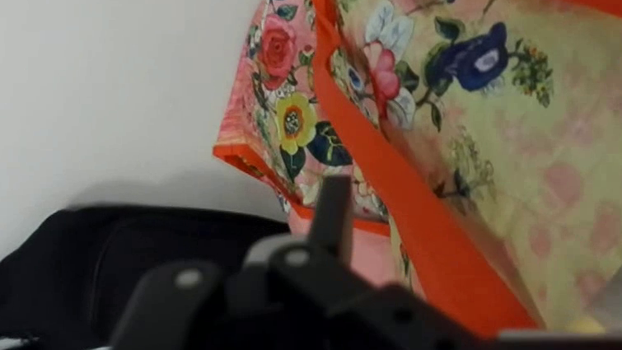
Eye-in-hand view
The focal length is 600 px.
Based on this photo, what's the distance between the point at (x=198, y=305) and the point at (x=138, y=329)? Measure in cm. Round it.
1 centimetre
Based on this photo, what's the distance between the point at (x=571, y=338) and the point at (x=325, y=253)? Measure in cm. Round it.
5 centimetres
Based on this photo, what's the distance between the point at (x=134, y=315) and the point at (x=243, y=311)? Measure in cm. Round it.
2 centimetres
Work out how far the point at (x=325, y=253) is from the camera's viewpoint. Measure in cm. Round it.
12 centimetres
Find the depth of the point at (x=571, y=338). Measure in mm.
93 millimetres
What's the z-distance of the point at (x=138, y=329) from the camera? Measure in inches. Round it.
4 inches
